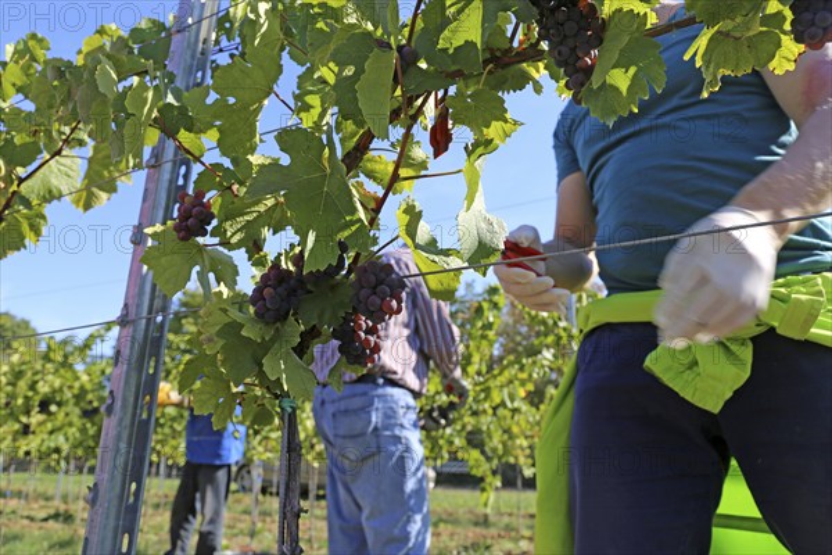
Would you say the white work glove seen at column 716, row 279 sits under 0.8 m away from the camera? Answer yes or no. -> No
Next: the bunch of purple grapes seen at column 377, row 292 or the surface at column 549, row 476, which is closer to the camera? Reply in plain English. -> Between the surface at column 549, row 476 and the bunch of purple grapes seen at column 377, row 292, the nearer to the camera turns out to be the bunch of purple grapes seen at column 377, row 292.
What's the camera's distance to the green grape leaf seen at column 319, row 197? Reply in plain English. -> The picture puts the green grape leaf seen at column 319, row 197 at a depth of 1.31 m.
Tell me how far into the scene the surface at column 720, row 235 sits, measured from the camera. Reply in plain English. -> The surface at column 720, row 235 has a depth from the camera of 1.41 m.
